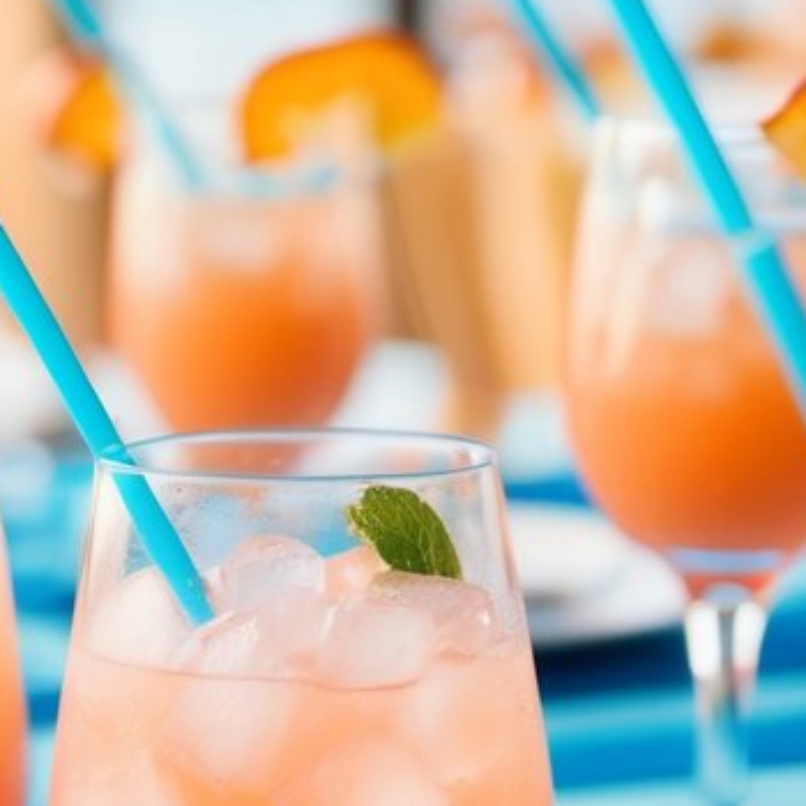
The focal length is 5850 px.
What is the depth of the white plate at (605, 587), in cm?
144.8
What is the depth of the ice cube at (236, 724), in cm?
102.3
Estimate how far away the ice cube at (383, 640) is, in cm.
102.9
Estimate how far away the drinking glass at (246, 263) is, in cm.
155.4
